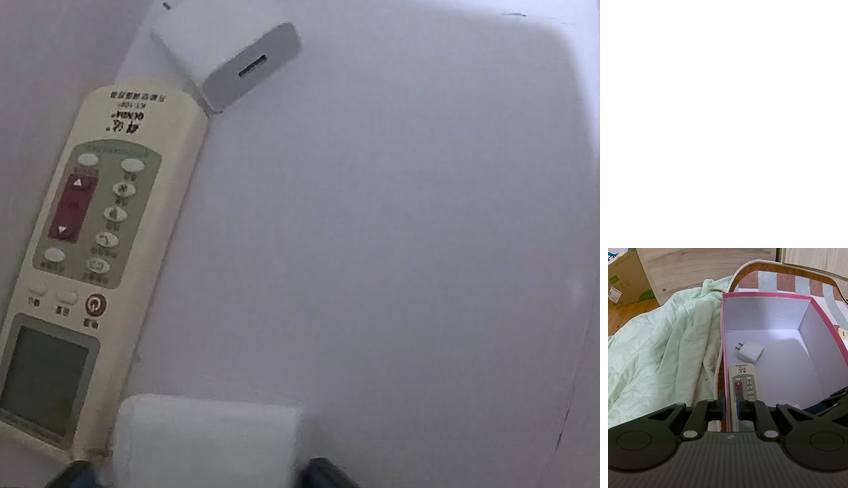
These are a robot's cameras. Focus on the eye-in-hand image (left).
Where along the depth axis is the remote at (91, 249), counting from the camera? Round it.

Approximately 7 in

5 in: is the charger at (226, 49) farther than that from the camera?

Yes

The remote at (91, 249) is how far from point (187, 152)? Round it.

Approximately 2 in

